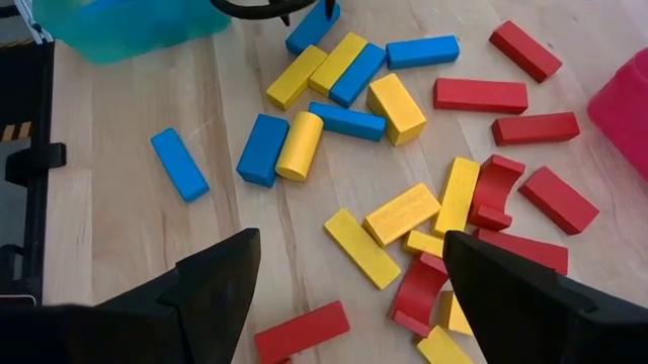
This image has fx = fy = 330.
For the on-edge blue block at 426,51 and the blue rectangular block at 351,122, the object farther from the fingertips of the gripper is the on-edge blue block.
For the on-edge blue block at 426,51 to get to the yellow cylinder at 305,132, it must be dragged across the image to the left.
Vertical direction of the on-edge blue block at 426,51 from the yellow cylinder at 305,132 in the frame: up
